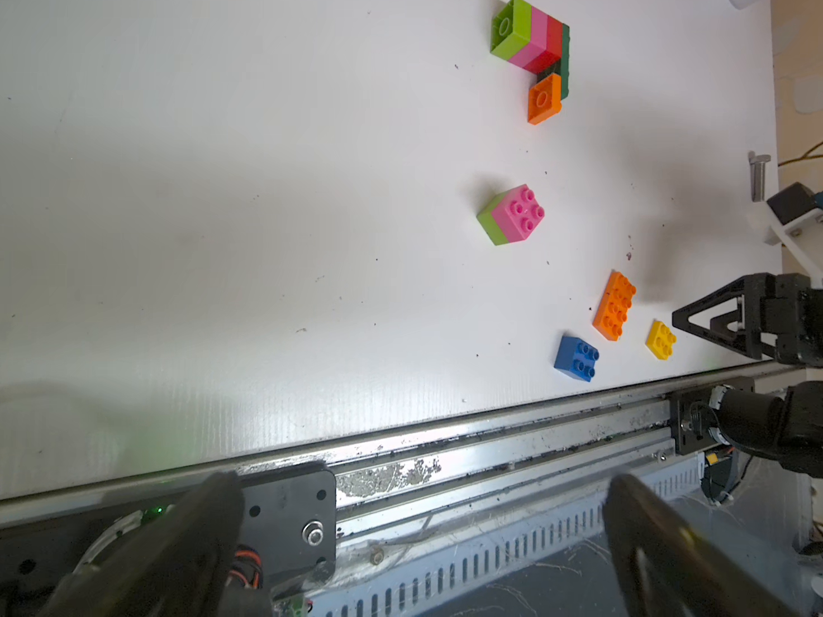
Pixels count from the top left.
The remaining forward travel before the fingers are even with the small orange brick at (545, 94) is 31 centimeters.
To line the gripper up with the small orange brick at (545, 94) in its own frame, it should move 11 centimeters right and 8 centimeters up.
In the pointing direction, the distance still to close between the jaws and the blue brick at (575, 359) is 22 centimeters.
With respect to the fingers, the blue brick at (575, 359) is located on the right.
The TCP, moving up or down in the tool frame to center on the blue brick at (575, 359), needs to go 13 centimeters down.
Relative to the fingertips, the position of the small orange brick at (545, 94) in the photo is higher.
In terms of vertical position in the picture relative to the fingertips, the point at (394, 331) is further up.
